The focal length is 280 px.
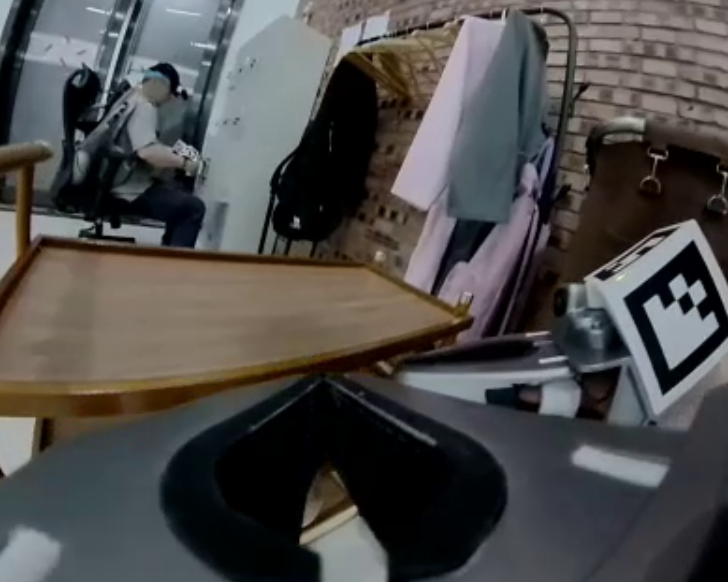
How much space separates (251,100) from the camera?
4.801 ft

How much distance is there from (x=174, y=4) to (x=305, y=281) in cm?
294.4

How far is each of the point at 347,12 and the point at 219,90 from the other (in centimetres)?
129.3

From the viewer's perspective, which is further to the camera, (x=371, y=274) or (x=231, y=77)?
(x=231, y=77)

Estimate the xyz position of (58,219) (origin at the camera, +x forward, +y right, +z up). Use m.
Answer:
(1.398, -2.372, 0.464)

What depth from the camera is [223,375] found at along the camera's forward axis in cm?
19.2

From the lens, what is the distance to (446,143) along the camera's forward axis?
1.792ft

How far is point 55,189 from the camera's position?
0.850 m

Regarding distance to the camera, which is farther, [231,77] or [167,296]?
[231,77]

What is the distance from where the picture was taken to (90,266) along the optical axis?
9.81 inches

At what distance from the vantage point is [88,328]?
0.572 feet

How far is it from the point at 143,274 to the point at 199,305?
0.100 meters

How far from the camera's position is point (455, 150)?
0.522 meters

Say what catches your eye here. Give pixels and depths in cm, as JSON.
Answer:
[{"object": "shelf", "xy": [184, 311], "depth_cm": 26.2}]

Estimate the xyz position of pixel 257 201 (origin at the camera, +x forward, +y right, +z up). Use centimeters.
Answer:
(166.9, -68.5, 57.6)

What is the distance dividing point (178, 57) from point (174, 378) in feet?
9.482

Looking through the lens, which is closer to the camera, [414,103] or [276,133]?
[414,103]

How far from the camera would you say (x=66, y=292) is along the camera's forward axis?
192mm
